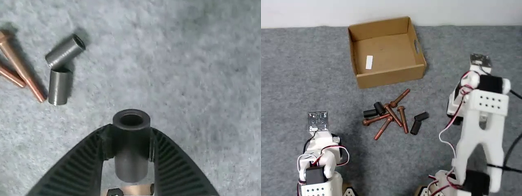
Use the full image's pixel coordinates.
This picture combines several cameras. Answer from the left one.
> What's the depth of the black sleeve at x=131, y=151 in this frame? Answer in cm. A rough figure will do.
~12 cm.
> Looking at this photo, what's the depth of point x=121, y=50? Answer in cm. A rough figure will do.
~22 cm.
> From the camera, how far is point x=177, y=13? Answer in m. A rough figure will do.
~0.20 m.
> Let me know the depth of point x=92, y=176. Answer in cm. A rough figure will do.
~9 cm.
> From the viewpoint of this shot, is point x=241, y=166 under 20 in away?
Yes.
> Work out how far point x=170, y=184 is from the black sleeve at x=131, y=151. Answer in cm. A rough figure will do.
~4 cm.
